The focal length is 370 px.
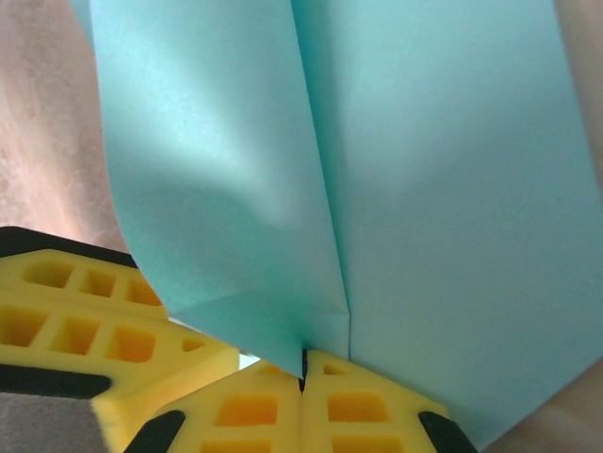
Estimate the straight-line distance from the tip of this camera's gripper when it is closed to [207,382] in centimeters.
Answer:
2.5

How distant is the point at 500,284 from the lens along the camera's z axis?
0.061 metres

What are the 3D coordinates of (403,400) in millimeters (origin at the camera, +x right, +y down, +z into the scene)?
(18, 31, 67)

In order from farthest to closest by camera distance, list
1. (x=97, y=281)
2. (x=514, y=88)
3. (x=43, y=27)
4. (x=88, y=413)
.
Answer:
(x=43, y=27) > (x=97, y=281) > (x=88, y=413) > (x=514, y=88)

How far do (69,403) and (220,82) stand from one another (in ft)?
0.221

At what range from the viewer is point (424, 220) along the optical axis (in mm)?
66

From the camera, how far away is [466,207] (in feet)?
0.200

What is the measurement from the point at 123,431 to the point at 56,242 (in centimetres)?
5.8

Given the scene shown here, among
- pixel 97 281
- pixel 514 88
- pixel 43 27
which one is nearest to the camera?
pixel 514 88

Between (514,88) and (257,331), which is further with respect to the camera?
(257,331)

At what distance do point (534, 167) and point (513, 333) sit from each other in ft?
0.092

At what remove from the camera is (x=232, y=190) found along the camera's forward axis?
0.074 meters

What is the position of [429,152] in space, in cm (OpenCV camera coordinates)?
(2.1, -1.3, 6.1)

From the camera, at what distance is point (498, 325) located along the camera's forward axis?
0.063 metres

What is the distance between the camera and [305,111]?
2.80 inches

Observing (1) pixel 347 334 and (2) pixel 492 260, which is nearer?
(2) pixel 492 260

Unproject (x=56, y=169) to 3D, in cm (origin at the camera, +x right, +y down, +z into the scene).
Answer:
(-11.5, -2.9, 17.2)

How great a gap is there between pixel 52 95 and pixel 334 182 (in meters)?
0.137

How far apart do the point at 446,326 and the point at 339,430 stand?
0.090 feet

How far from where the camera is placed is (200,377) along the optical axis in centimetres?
9.1

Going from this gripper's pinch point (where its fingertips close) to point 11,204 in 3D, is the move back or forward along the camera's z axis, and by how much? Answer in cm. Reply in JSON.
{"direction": "forward", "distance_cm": 15.4}

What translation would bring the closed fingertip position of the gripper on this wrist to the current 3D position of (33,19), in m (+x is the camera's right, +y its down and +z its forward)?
(-0.100, -0.113, 0.043)

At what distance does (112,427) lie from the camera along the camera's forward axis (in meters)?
0.076

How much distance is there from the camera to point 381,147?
0.216 feet

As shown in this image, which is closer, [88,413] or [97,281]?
[88,413]

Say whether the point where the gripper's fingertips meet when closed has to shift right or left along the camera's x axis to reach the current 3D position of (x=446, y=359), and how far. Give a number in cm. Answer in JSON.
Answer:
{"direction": "right", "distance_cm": 2.7}
